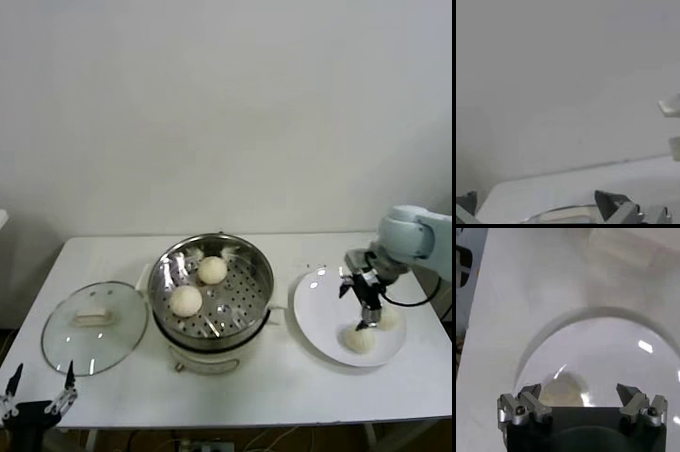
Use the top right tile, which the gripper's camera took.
Estimate depth: the point at column 559, row 20. Use cm. Write numbers in words.
Seventy-three centimetres.

Next, the distance between the point at column 494, row 118 and the point at column 559, row 20. Use cm. Write numbers in words.
Thirty centimetres.

depth from camera for the point at column 510, row 71
Use cm. Write numbers in words.
Seventy-six centimetres.

What's the depth to the point at column 520, row 157? Use cm. Write numbers in words.
Eighty centimetres.

Let me know whether the point at column 625, row 134 is farther from the camera than 36 centimetres.
Yes.

What's the length of the vector from the point at column 510, row 71 to the point at column 513, row 56? Use cm. Write numbers in words.
Four centimetres.

